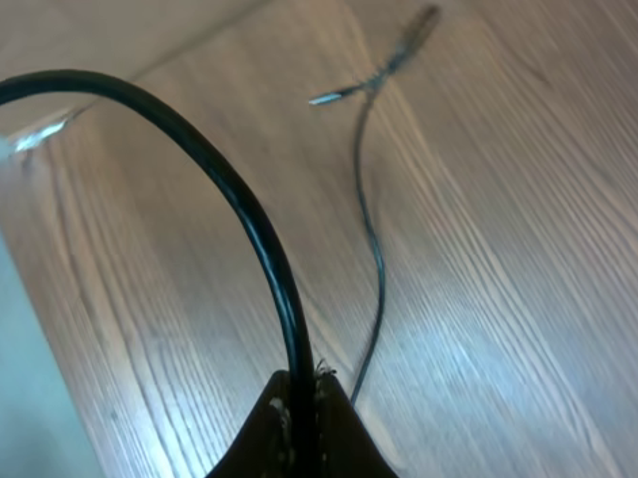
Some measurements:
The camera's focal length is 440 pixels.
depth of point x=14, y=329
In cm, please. approx. 128.3 centimeters
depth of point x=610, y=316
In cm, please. approx. 38.9 centimeters
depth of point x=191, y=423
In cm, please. approx. 41.7 centimeters
